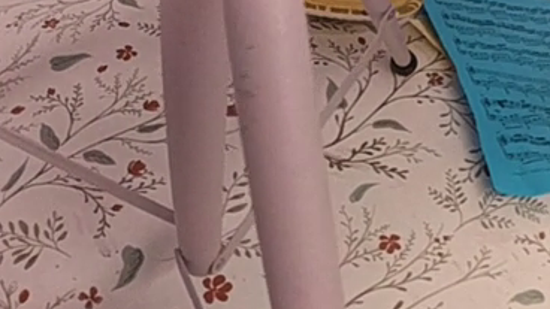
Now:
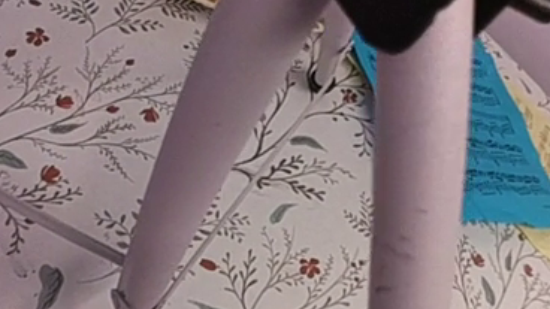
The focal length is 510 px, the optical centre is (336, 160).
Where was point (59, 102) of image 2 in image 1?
[146, 106]
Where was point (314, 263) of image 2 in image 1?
[394, 239]
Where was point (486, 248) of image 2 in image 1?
out of view
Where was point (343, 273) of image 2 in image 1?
[425, 249]
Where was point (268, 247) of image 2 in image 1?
[346, 224]
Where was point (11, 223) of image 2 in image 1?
[99, 211]
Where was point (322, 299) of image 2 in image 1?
[401, 274]
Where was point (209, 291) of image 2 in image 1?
hidden
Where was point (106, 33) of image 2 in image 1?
hidden
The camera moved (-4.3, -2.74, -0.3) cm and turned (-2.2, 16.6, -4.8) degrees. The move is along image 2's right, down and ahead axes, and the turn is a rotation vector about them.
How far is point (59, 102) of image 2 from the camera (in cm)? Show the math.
Same point in image 1: (146, 106)
Lens distortion: too large to triangulate
Estimated depth ≈ 27.9 cm
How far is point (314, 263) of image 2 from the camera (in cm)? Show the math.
Same point in image 1: (394, 239)
Lens distortion: small
Corrected for the turn = (394, 239) rotated by (2.2, -16.6, 4.8) degrees = (239, 218)
Disparity in x = 239 − 314 = -75 px
Pixels from centre = 239 − 336 = -97 px
Depth = (focal length × move right − pixels from centre × move ahead) / disparity = (510 × (-4.3) − (-97) × (-0.3)) / (-75) = (-2193 − 29.1) / (-75) = -2222.1 / (-75) = 29.6 cm
